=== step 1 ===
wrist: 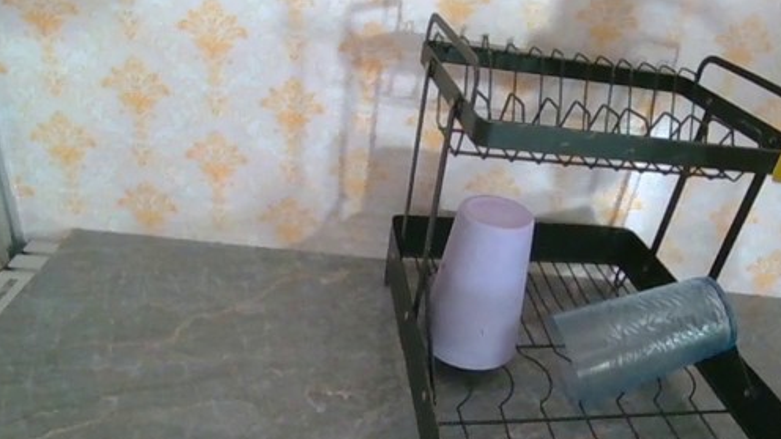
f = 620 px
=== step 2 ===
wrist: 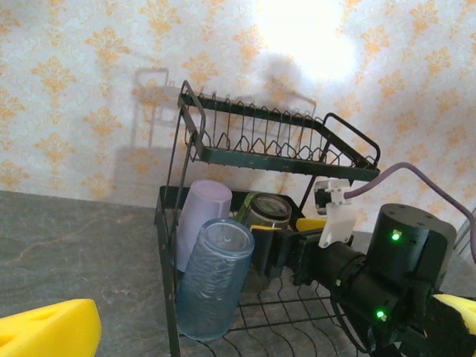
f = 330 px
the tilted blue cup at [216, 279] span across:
71 mm
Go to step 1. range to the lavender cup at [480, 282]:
480 mm
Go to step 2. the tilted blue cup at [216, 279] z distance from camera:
374 mm
